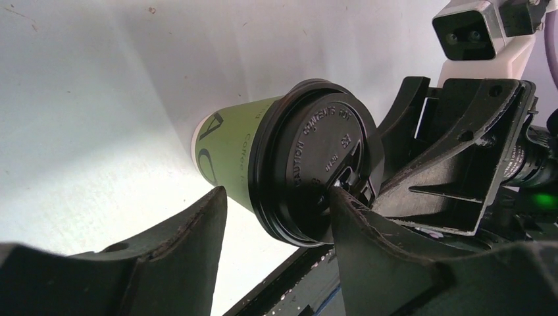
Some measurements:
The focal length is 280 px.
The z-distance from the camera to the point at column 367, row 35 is fourteen inches.
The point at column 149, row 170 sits eight inches from the camera.
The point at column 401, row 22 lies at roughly fifteen inches from the camera.
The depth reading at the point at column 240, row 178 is six inches.
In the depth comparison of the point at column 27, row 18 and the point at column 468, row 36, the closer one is the point at column 27, row 18.
